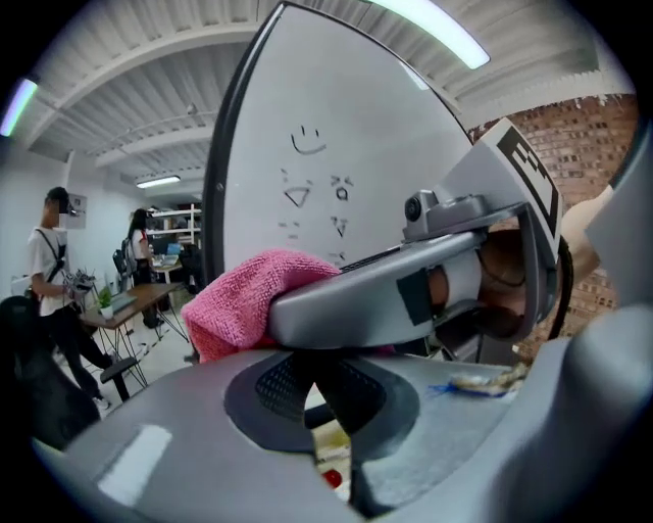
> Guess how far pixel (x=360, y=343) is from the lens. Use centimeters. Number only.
8.4
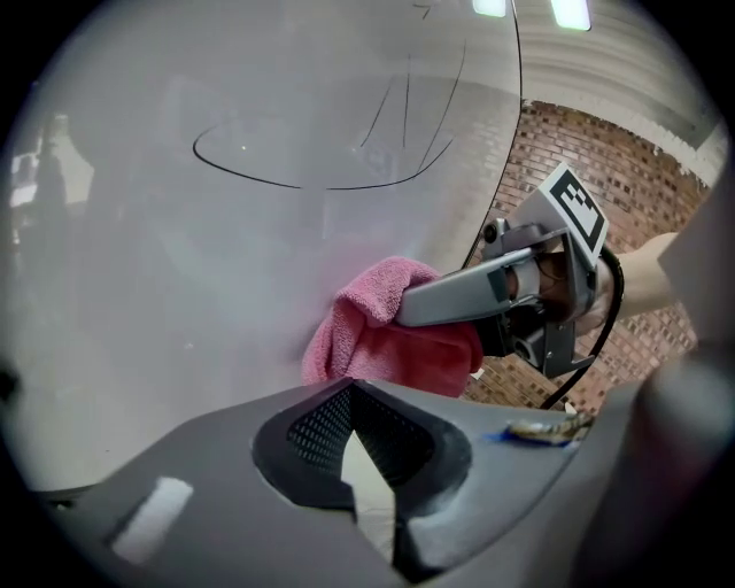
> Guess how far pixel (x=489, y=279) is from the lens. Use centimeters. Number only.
9.8
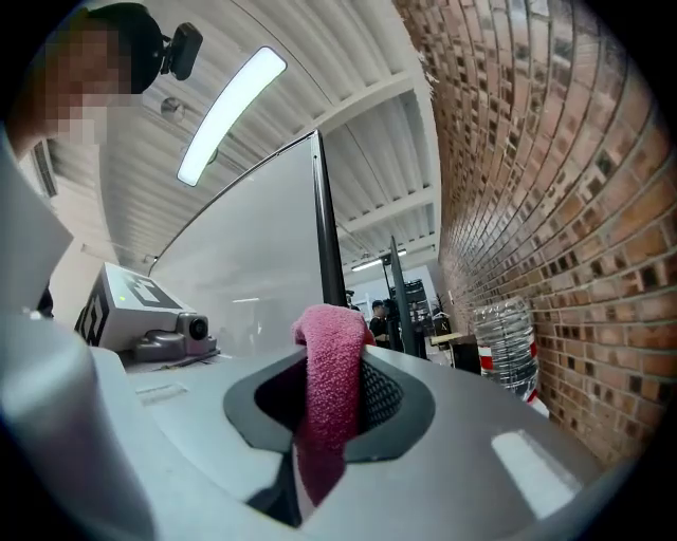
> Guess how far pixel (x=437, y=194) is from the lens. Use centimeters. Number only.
148.1
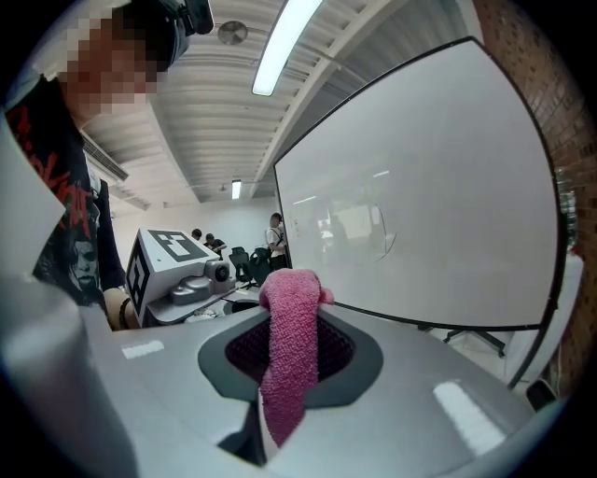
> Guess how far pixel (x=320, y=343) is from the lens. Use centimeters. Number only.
7.5
